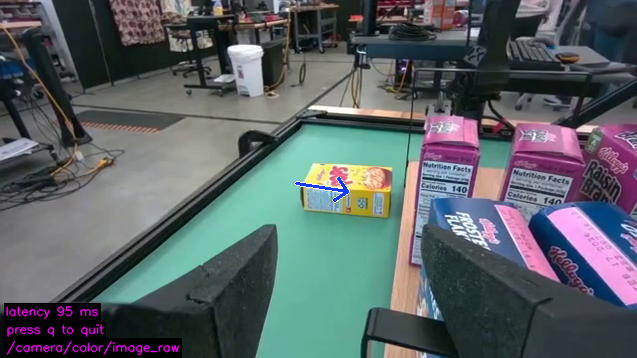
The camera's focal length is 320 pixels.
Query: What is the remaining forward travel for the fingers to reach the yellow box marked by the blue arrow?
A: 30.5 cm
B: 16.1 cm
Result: A
